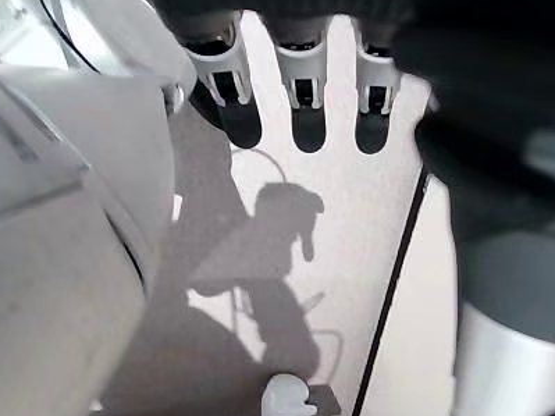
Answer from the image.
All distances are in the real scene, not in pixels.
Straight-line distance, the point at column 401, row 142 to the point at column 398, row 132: 1.9 centimetres.
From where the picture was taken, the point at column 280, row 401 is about 81.4 centimetres away.
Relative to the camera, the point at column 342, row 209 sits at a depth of 79.1 centimetres.
